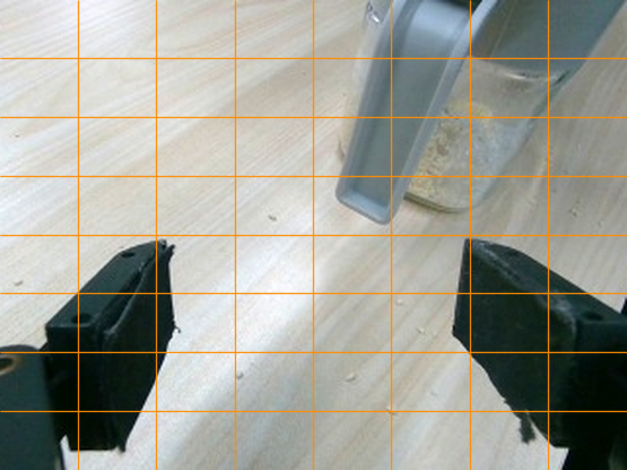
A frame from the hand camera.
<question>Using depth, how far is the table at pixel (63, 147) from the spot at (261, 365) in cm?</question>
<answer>13.6 cm</answer>
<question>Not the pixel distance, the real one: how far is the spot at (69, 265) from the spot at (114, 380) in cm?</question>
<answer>10.4 cm</answer>
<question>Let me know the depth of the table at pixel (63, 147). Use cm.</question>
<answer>18.5 cm</answer>
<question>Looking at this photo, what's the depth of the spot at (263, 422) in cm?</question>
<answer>12.7 cm</answer>
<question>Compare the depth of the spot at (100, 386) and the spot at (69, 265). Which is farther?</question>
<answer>the spot at (69, 265)</answer>
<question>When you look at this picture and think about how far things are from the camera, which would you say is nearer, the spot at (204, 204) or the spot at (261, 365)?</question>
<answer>the spot at (261, 365)</answer>
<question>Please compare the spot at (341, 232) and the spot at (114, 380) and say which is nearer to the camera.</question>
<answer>the spot at (114, 380)</answer>
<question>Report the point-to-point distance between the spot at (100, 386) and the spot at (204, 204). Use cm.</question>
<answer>11.7 cm</answer>
